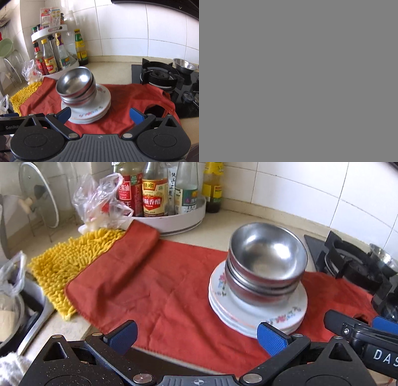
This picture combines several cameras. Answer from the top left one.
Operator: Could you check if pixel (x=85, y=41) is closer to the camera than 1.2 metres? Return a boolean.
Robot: true
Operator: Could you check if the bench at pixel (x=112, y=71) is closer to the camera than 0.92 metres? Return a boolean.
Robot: true
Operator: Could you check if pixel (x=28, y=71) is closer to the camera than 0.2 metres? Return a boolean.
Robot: false
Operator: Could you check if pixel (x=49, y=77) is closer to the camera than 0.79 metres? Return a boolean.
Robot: true
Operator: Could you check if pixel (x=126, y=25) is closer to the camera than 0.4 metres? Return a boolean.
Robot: false
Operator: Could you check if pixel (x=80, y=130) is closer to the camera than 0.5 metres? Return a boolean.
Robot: true
